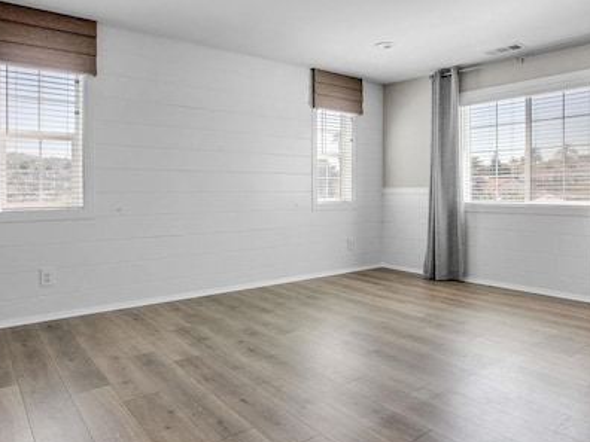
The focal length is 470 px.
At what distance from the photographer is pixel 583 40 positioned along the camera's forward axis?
4271 mm

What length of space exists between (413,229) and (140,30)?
13.2 ft

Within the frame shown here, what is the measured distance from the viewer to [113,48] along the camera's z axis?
4338 mm

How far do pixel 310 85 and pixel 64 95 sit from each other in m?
2.73

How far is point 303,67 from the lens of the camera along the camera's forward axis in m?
5.61

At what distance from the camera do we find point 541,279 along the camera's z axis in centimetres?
482

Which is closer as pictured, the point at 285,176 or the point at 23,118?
the point at 23,118

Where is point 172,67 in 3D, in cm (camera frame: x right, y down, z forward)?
(-121, -154, 466)

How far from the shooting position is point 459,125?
18.0 ft

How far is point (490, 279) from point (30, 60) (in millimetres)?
5043

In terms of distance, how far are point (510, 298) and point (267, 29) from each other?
11.7 feet

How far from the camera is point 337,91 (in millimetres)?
5907

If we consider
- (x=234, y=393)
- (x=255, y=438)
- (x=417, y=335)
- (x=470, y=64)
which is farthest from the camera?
(x=470, y=64)

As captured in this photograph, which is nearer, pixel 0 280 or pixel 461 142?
pixel 0 280

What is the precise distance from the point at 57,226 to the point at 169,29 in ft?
6.63

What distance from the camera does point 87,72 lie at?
165 inches

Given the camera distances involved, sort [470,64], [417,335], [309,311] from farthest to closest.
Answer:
1. [470,64]
2. [309,311]
3. [417,335]

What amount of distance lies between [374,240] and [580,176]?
280cm

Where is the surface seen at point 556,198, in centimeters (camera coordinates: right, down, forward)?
(278, -24, 474)

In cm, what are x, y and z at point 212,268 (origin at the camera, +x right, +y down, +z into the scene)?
(-85, 49, 507)

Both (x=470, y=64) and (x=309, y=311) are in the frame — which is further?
(x=470, y=64)

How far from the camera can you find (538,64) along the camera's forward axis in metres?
4.71

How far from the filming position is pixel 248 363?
10.2ft
